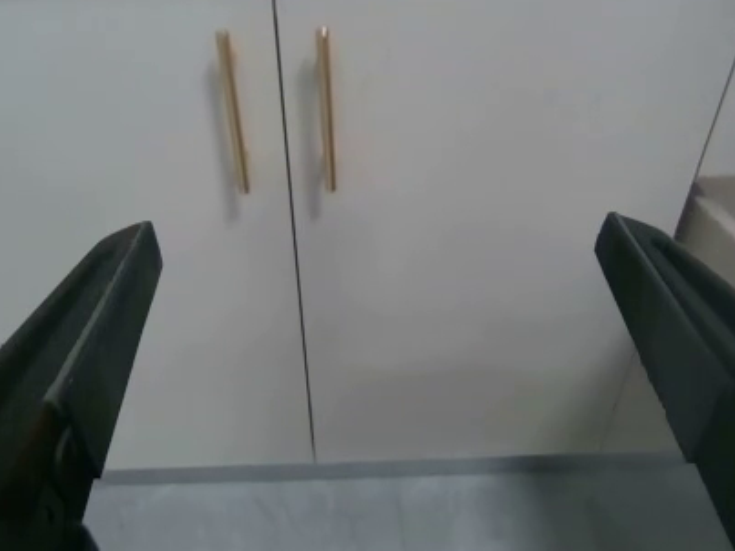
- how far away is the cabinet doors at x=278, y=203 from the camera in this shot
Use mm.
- 588 millimetres or so.
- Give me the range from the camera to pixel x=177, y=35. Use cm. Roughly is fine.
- Roughly 48 centimetres.
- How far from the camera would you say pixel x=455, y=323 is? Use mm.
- The camera is 702 millimetres from pixel x=455, y=323.
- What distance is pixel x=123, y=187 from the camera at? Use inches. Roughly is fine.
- 22 inches from the camera.
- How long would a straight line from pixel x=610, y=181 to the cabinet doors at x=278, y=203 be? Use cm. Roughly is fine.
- It's about 33 centimetres.
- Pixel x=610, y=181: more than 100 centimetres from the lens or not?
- no
